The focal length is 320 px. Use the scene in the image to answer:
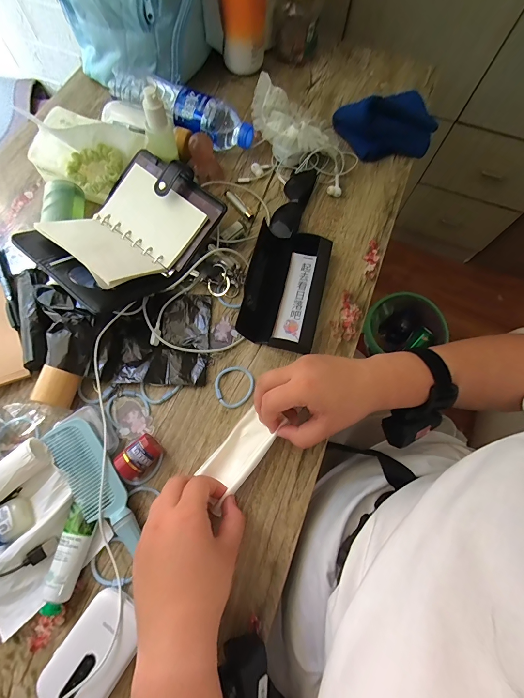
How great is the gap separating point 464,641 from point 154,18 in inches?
28.13

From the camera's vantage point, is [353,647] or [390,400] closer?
[353,647]

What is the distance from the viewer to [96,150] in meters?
0.416

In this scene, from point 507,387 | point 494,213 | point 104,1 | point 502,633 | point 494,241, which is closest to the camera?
point 502,633

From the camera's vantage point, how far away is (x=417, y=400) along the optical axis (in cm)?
33.0

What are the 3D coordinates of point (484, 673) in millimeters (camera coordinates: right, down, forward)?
(103, 150, 148)

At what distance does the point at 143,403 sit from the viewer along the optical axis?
0.370m

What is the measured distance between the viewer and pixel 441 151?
39.92 inches

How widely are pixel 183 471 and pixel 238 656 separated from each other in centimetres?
16.2

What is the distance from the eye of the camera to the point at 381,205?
48.8 cm

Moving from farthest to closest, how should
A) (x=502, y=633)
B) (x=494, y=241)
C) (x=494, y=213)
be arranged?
(x=494, y=241)
(x=494, y=213)
(x=502, y=633)

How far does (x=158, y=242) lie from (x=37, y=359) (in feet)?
0.647

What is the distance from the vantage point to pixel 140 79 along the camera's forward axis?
0.504m

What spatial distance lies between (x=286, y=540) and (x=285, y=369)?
0.179 metres

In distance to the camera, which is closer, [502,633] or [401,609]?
[502,633]

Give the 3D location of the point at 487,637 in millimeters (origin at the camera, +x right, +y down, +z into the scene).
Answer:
(111, 142, 157)

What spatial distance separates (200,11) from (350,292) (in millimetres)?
474

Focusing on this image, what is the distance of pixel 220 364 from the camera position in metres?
0.394

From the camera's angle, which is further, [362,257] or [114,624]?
[362,257]

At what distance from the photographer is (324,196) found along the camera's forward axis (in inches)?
19.17

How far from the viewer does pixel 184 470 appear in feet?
1.152

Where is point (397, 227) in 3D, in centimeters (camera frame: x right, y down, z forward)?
(55.0, -49.1, 129.2)

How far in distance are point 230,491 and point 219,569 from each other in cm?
7.4
